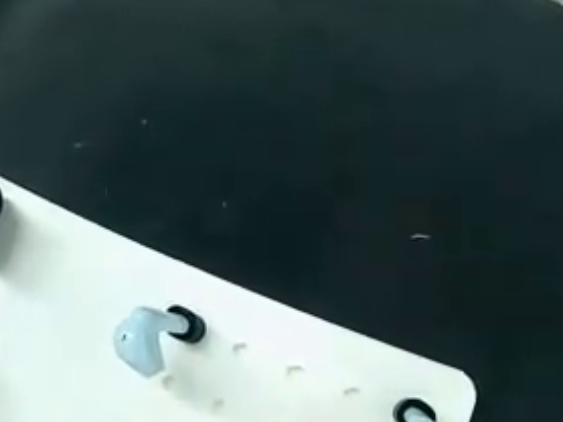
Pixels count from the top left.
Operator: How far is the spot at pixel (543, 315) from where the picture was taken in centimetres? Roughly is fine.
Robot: 14 cm
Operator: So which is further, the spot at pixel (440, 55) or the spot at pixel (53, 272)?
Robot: The spot at pixel (440, 55)
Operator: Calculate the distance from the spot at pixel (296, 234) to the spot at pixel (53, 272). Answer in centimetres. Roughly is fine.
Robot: 10 cm
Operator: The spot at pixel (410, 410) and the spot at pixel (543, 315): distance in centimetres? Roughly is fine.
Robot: 7 cm
